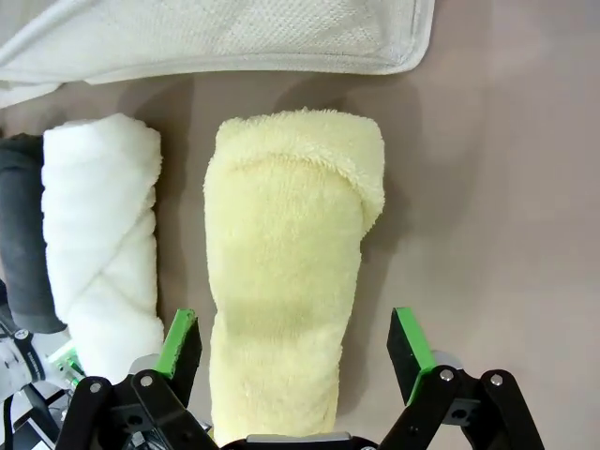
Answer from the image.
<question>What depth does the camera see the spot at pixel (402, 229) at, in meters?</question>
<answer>0.179</answer>
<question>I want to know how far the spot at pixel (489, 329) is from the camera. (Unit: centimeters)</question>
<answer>17.4</answer>
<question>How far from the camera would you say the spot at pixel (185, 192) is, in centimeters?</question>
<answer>22.6</answer>
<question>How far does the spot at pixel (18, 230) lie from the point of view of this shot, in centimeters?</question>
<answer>24.6</answer>
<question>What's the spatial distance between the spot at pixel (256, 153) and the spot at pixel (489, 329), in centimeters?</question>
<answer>16.3</answer>
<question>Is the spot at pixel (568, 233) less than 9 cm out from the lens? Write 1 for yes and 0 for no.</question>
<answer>0</answer>
